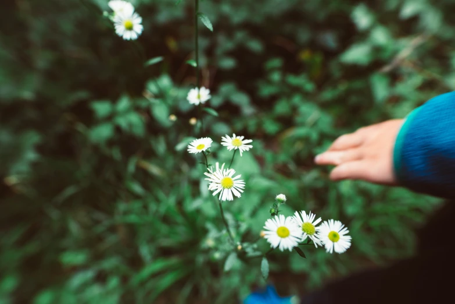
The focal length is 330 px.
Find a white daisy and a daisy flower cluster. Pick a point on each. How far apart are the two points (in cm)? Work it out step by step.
White daisy: pixel (225, 183), depth ~ 21.4 cm
Daisy flower cluster: pixel (305, 232), depth ~ 19.7 cm
Gap across the image ~ 5.6 cm
Depth gap = 21.4 - 19.7 = 1.7 cm
Straight-line distance = sqrt(gap across the image**2 + depth gap**2) = sqrt(5.6**2 + 1.7**2) = 5.9 cm
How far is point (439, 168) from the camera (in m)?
0.232
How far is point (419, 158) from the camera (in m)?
0.242
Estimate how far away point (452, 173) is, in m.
0.226
